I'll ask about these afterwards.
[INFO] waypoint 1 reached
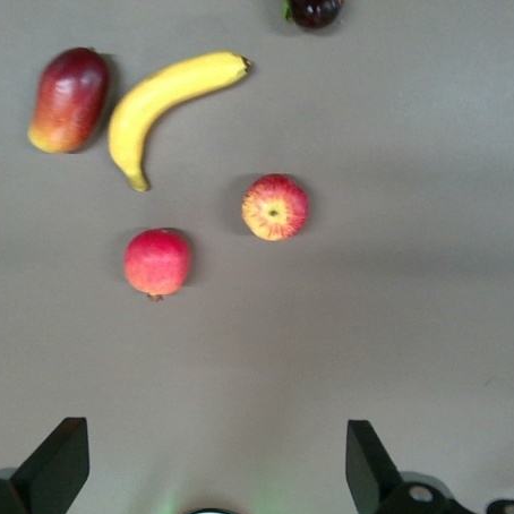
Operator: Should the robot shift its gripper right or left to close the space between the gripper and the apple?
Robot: right
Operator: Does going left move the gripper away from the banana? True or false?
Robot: false
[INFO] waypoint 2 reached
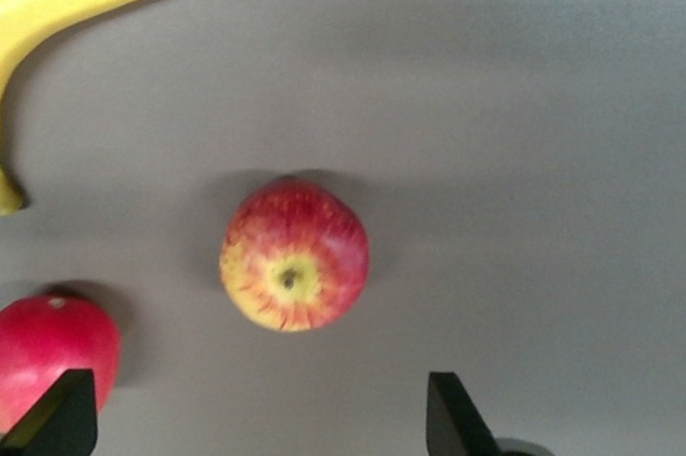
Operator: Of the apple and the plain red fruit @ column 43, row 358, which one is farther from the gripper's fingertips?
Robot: plain red fruit
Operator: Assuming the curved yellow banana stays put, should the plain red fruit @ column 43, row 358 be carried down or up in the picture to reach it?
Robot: up
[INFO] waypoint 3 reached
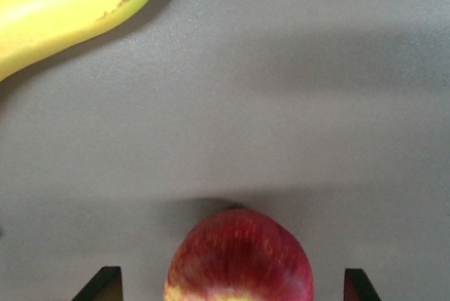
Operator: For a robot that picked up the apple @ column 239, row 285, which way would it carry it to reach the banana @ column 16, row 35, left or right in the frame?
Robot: left
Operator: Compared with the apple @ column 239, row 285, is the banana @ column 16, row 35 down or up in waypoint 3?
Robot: up
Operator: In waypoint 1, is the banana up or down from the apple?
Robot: up
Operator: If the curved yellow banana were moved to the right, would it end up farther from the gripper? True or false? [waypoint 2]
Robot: false
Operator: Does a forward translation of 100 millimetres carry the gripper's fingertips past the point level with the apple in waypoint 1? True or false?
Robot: false
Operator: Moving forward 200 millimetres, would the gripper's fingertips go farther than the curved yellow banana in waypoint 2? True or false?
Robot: true
